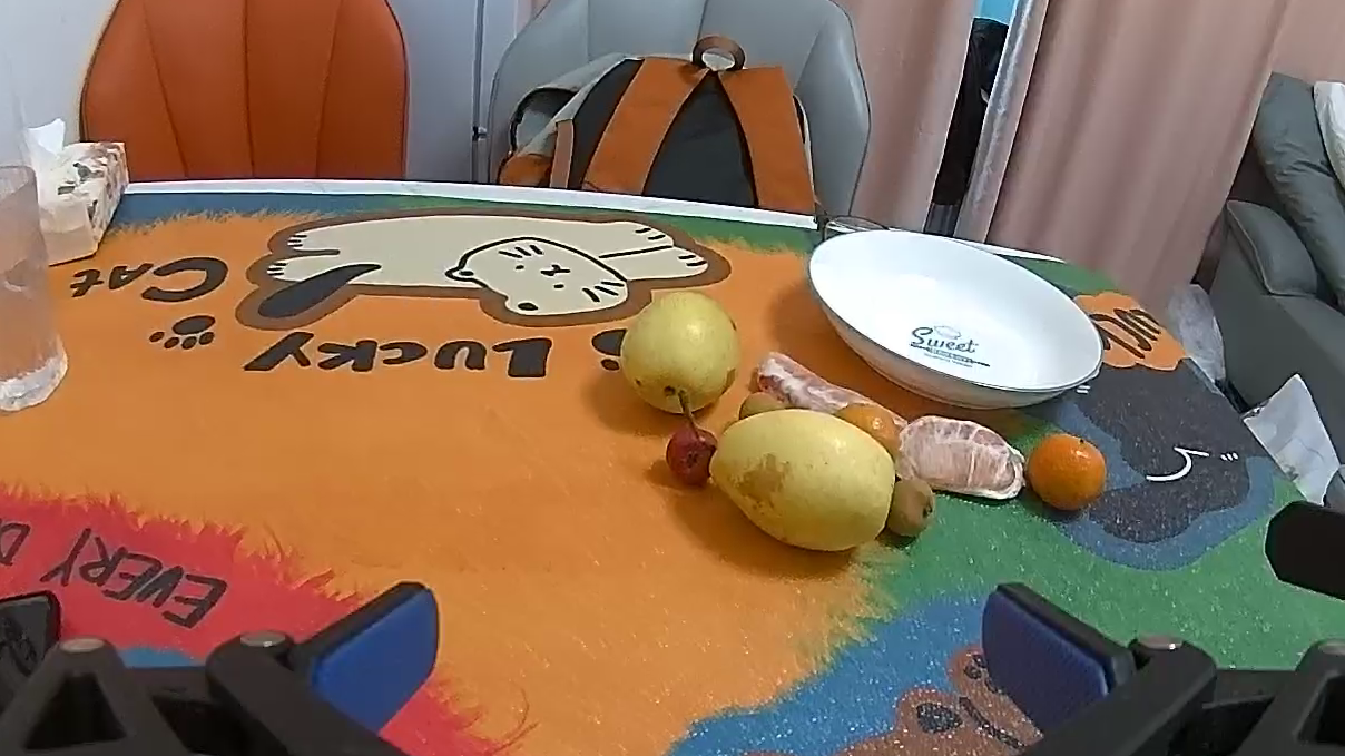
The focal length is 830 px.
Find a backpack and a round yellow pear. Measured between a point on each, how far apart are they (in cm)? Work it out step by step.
Backpack: at (694, 130), depth ≈ 90.7 cm
Round yellow pear: at (680, 346), depth ≈ 41.3 cm
Difference across the image ≈ 27.4 cm
Depth difference = 90.7 - 41.3 = 49.4 cm
Distance = sqrt(difference across the image^2 + depth difference^2) = sqrt(27.4^2 + 49.4^2) = 56.5 cm
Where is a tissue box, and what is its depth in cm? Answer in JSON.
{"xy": [87, 175], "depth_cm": 49.9}
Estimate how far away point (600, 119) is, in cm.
90.1
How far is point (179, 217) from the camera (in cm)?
56.6
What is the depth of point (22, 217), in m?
0.319
